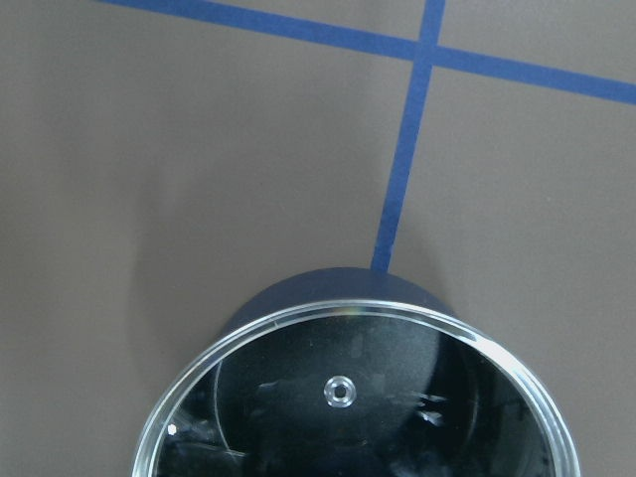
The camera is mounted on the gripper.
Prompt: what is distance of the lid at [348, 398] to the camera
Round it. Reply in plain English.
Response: It's 25 centimeters away.

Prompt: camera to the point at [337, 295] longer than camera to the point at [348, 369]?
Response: No.

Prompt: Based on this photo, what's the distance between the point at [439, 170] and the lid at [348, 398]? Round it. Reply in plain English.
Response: Best guess: 13 centimeters.

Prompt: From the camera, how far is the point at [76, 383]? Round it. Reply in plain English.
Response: Somewhere near 26 centimeters.

